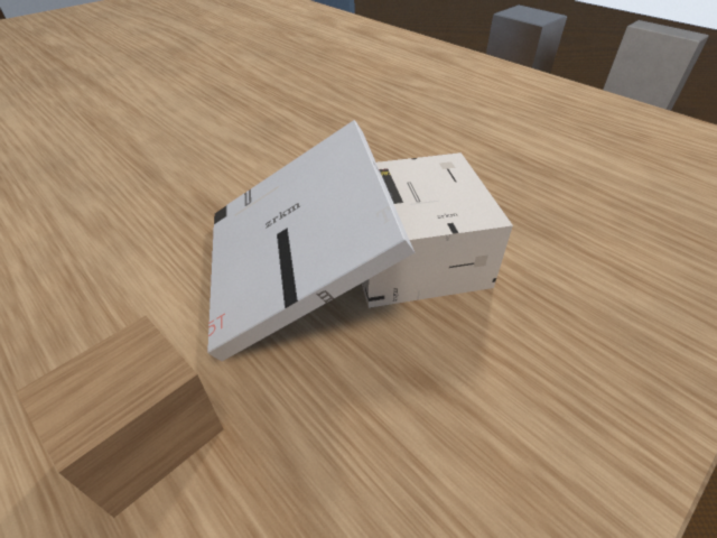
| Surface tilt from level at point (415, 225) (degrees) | 0 |
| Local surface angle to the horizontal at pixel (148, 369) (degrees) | 0 |
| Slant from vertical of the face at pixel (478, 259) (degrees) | 0 |
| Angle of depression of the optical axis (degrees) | 45 |
